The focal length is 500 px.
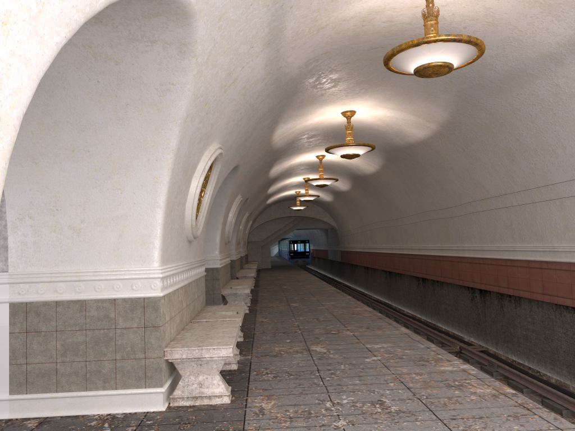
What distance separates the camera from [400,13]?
18.8 ft

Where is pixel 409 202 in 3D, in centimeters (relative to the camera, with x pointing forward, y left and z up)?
(1465, -358, 39)

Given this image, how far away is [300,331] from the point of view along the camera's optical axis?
7964 mm

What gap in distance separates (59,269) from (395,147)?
916 centimetres

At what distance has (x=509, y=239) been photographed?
371 inches

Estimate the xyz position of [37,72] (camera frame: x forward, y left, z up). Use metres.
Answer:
(1.77, 0.89, 0.51)

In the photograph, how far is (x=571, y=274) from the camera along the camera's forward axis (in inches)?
299

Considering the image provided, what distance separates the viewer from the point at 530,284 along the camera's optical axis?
8747 millimetres

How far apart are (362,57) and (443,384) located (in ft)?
14.7

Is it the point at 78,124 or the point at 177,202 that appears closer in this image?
the point at 78,124

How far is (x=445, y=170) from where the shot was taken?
11.0m

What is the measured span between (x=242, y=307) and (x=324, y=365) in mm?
1927

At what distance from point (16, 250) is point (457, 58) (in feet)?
14.7

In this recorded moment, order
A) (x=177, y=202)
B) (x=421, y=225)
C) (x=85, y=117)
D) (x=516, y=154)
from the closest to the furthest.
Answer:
1. (x=85, y=117)
2. (x=177, y=202)
3. (x=516, y=154)
4. (x=421, y=225)

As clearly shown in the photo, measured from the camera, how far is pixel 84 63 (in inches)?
142

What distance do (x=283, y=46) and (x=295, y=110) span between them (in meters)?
3.35

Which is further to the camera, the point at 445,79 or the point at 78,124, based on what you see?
the point at 445,79

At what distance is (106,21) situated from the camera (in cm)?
318

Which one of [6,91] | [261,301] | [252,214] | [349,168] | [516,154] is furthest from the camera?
[252,214]

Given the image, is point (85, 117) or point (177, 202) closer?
point (85, 117)

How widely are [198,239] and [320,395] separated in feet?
10.2

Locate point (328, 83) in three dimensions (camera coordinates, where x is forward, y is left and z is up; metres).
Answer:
(7.83, -0.64, 2.08)

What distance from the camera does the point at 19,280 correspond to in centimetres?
428
